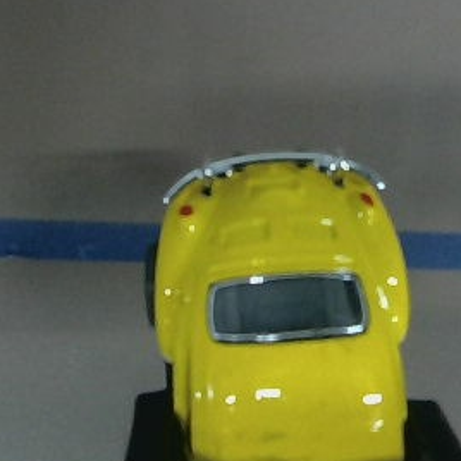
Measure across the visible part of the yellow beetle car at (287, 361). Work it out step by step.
True size ≈ 4.0 cm
Edges: (169, 364), (399, 359)
Size in pixels = sqrt((399 - 169)^2 + (364 - 359)^2) = 230 px
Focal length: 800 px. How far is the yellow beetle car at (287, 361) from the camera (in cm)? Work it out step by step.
Depth = focal length * true size / size in pixels = 800 * 4.0 / 230 = 13.9 cm
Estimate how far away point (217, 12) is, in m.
0.179
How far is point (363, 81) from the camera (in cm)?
18.5
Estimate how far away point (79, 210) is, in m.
0.191
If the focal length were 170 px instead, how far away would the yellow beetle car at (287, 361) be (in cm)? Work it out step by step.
Depth = focal length * true size / size in pixels = 170 * 4.0 / 230 = 3.0 cm
